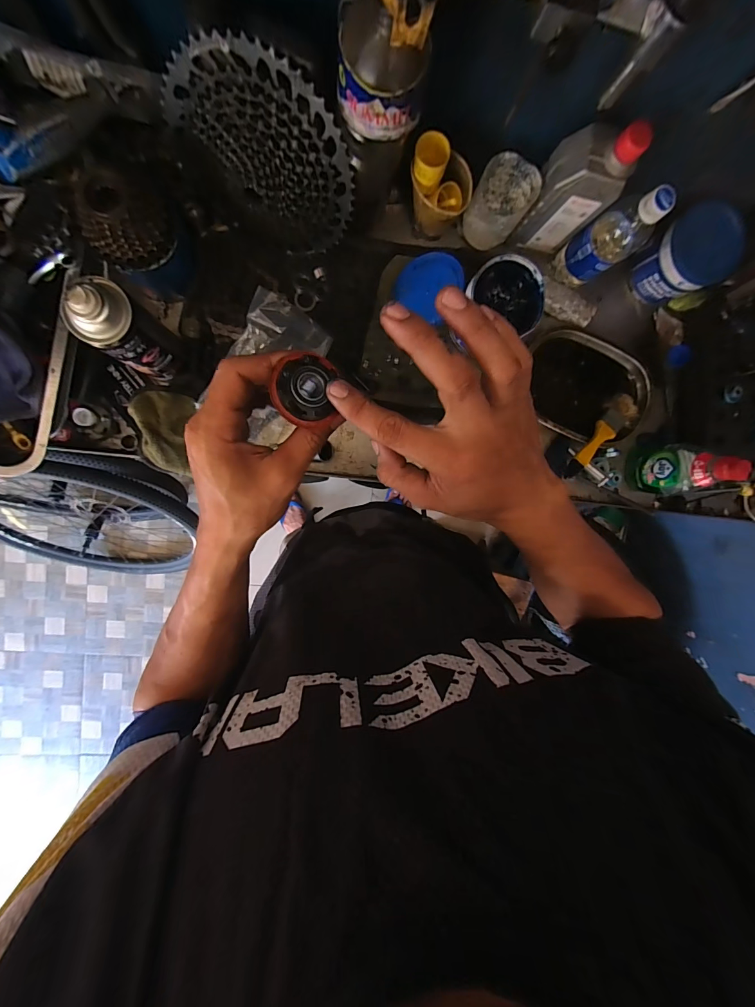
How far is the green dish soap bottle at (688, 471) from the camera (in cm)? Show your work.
Edges: (626, 476), (751, 462)
True span parallel to the image plane ~ 18.3 cm
Span in the image = sqrt((751 - 626)**2 + (476 - 462)**2) = 126 px
Focal length ~ 370 px
Depth = focal length * true span / span in the image = 370 * 18.3 / 126 = 53.7 cm
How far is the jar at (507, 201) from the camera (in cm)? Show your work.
Edges: (525, 160), (470, 246)
True span parallel to the image plane ~ 13.6 cm
Span in the image = sqrt((525 - 470)**2 + (246 - 160)**2) = 102 px
Depth = focal length * true span / span in the image = 370 * 13.6 / 102 = 49.3 cm
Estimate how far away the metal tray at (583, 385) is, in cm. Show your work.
Edges: (531, 388), (650, 388)
True span parallel to the image plane ~ 18.7 cm
Span in the image = 650 - 531 = 119 px
Depth = focal length * true span / span in the image = 370 * 18.7 / 119 = 58.1 cm
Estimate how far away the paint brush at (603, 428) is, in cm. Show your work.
Edges: (632, 397), (575, 462)
True span parallel to the image plane ~ 13.4 cm
Span in the image = sqrt((632 - 575)**2 + (462 - 397)**2) = 86 px
Depth = focal length * true span / span in the image = 370 * 13.4 / 86 = 57.7 cm
